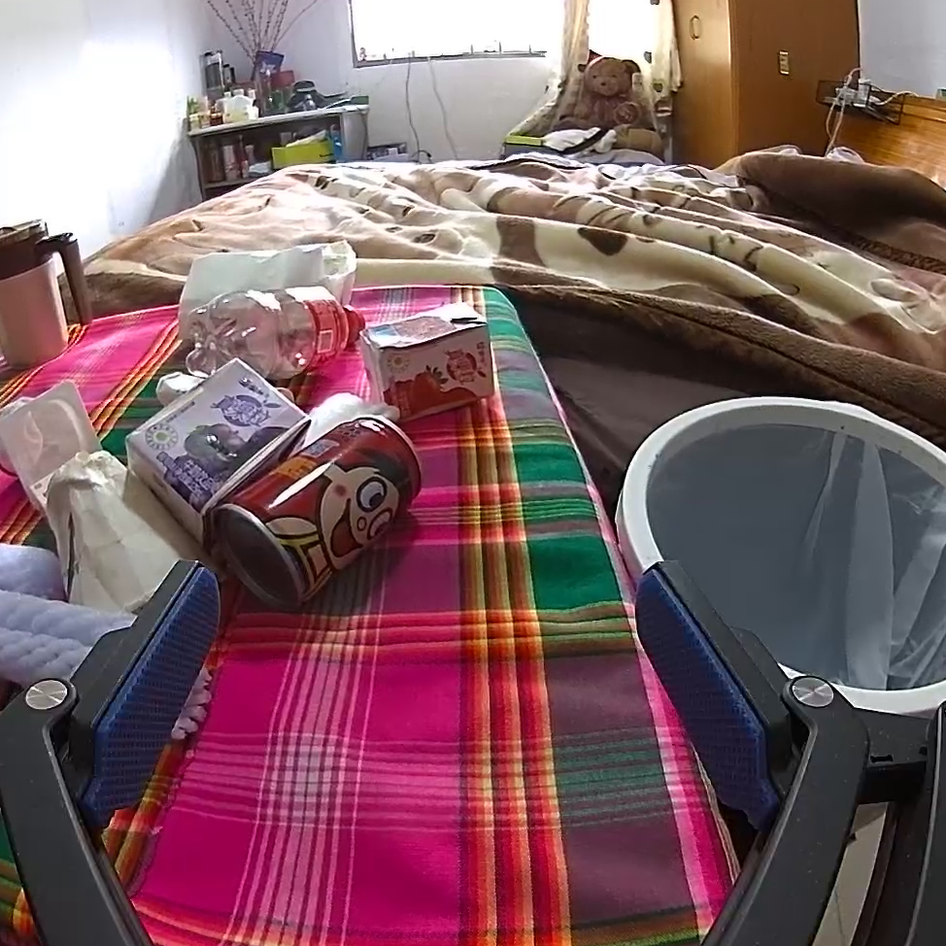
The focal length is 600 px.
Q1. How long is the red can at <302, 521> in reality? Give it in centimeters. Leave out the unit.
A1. 9.4

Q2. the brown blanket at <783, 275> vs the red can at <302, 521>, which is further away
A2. brown blanket

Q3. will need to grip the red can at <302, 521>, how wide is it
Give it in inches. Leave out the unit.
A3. 1.9

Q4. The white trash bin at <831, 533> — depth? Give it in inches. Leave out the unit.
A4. 13.0

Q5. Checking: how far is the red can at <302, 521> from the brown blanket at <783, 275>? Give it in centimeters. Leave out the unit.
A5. 73.2

